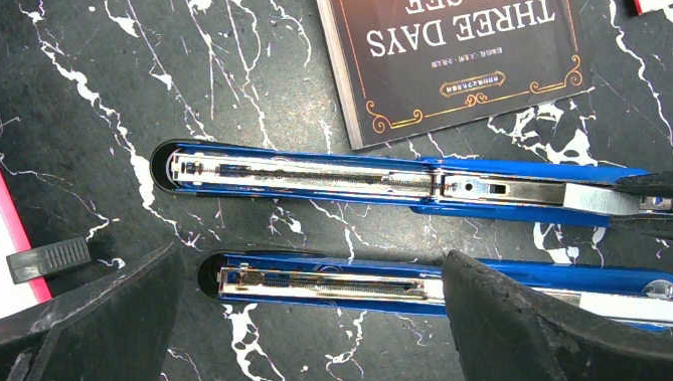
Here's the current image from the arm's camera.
what depth is point (412,214) at
(A) 25 cm
(B) 16 cm
(C) 40 cm
A
what is distance between point (397,30) and point (417,224)
(A) 6 cm
(B) 11 cm
B
the depth at point (275,68)?
(A) 6 cm
(B) 24 cm
(C) 12 cm
(D) 3 cm
B
From where the camera stands, is point (184,305) or point (532,353) closer?
(A) point (184,305)
(B) point (532,353)
B
Depth estimate for point (397,30), please.
(A) 23 cm
(B) 45 cm
A
